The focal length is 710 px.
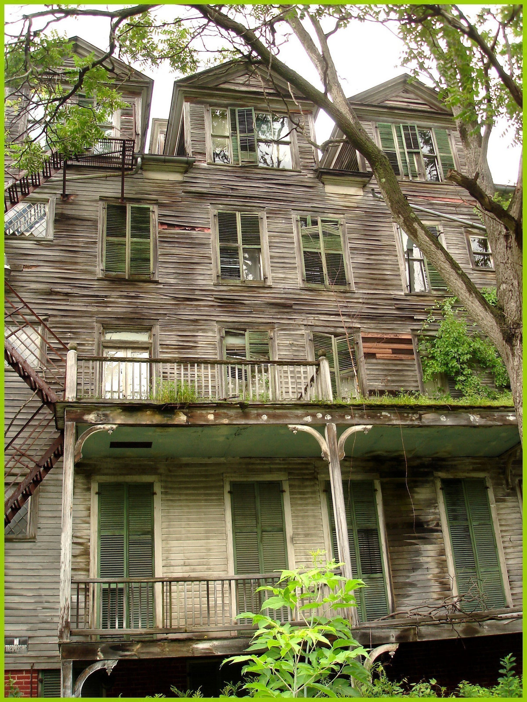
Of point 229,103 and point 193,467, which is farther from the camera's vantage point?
point 229,103

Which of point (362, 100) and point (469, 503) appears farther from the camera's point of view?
point (362, 100)

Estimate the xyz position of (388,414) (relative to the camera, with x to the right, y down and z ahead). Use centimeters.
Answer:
(235, 120, 1345)

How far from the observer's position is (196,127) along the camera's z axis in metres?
18.2

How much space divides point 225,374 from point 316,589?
17.3ft

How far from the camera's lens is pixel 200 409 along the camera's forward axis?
12.7m

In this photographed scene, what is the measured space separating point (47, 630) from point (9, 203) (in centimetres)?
852

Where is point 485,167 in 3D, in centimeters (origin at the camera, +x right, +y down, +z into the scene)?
(322, -266, 1034)

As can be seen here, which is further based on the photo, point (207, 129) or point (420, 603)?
point (207, 129)

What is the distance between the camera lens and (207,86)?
1853cm

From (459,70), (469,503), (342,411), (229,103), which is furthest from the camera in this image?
(229,103)

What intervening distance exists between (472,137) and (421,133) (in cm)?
1009

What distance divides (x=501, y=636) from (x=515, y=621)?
1208 mm

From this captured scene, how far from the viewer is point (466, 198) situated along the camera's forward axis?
765 inches

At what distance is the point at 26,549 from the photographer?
13219mm

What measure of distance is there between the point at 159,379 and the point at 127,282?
3.00m

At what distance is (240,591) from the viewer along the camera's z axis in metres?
13.5

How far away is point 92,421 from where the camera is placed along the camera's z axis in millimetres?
12203

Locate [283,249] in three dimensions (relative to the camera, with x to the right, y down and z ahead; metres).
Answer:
(0.50, -2.49, 17.44)

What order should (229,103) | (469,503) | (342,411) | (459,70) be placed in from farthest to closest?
1. (229,103)
2. (469,503)
3. (342,411)
4. (459,70)

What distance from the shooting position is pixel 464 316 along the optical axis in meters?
17.7

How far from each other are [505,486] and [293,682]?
8.87 meters

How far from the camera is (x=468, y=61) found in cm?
959
